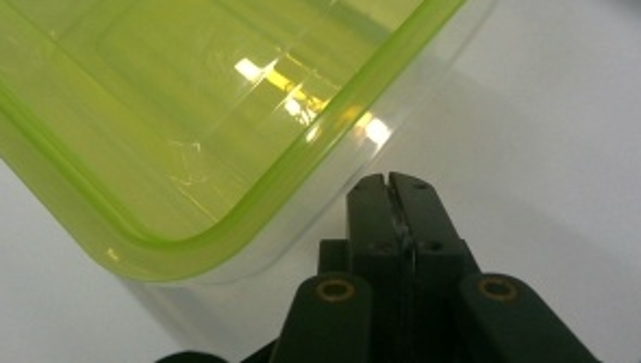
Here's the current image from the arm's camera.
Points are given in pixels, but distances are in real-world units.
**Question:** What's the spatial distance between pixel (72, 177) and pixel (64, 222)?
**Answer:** 0.6 inches

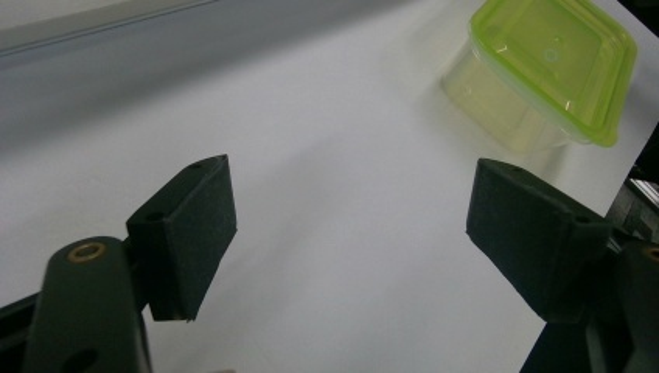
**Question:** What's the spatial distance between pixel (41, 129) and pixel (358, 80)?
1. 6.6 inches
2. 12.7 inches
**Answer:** 1. 6.6 inches

